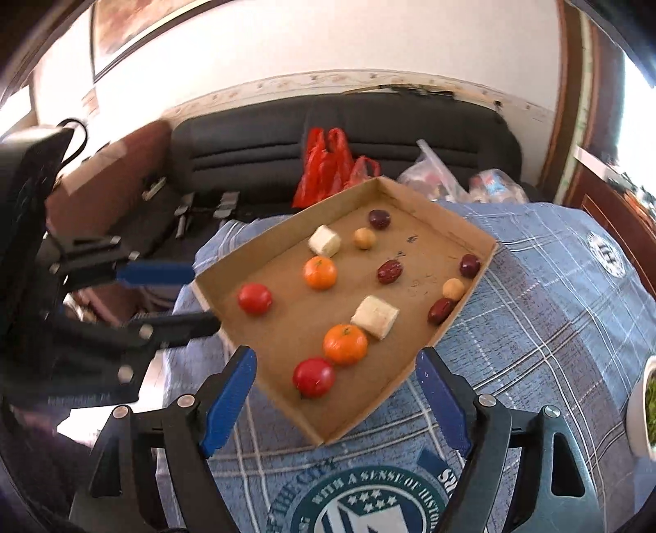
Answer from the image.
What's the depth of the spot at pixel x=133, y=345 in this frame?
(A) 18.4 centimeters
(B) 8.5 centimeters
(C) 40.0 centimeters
B
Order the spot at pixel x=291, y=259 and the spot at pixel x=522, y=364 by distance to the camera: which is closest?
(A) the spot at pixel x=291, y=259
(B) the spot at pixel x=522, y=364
B
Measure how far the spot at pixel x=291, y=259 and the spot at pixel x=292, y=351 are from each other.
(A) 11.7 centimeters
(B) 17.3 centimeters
A
